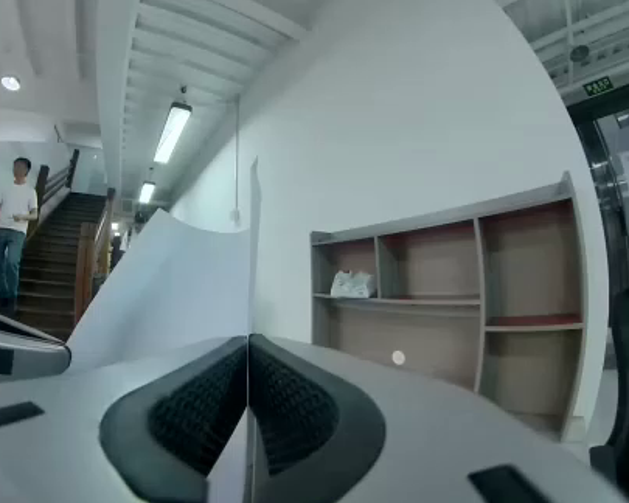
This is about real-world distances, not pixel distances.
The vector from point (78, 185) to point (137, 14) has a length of 4082 millimeters.
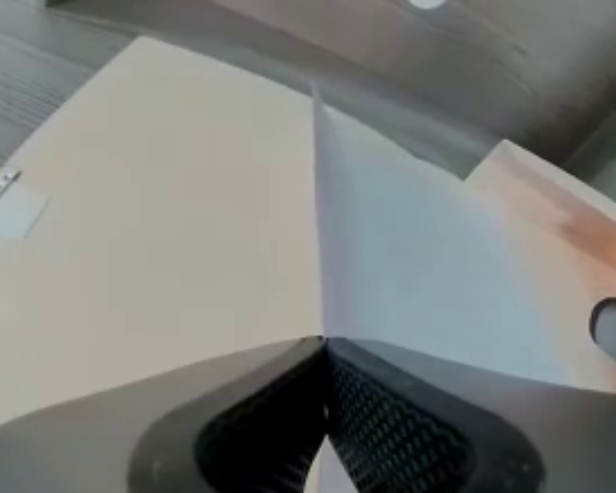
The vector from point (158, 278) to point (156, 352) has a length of 31 millimeters.
